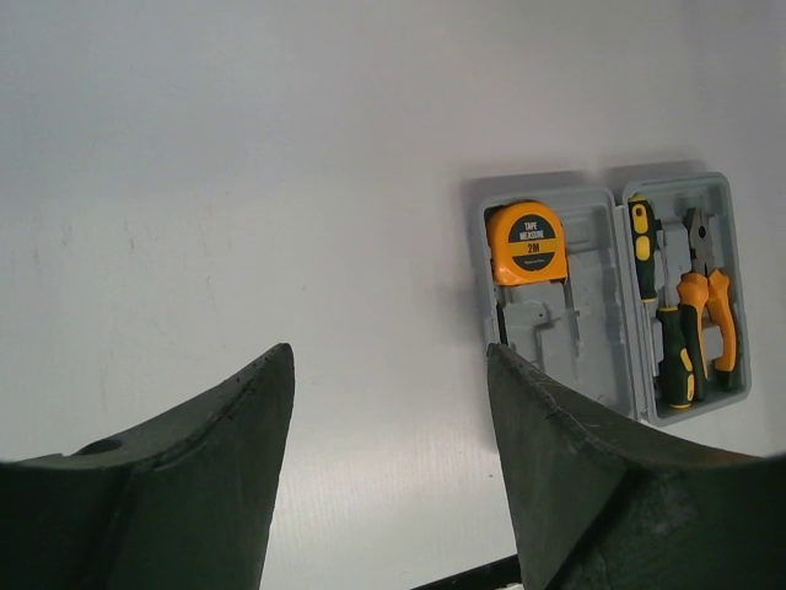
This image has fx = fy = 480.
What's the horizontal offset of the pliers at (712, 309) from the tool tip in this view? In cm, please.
Looks like 27.7 centimetres to the right.
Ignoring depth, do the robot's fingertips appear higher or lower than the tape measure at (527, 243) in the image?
In the image, the robot's fingertips appear lower than the tape measure at (527, 243).
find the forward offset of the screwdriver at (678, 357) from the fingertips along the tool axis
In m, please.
Estimated 0.129 metres.
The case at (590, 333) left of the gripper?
No.
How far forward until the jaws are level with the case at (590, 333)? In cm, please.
13.6 centimetres more.
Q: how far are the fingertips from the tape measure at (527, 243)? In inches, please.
About 8.7 inches straight-line.
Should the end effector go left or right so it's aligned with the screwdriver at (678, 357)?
Right, I think.
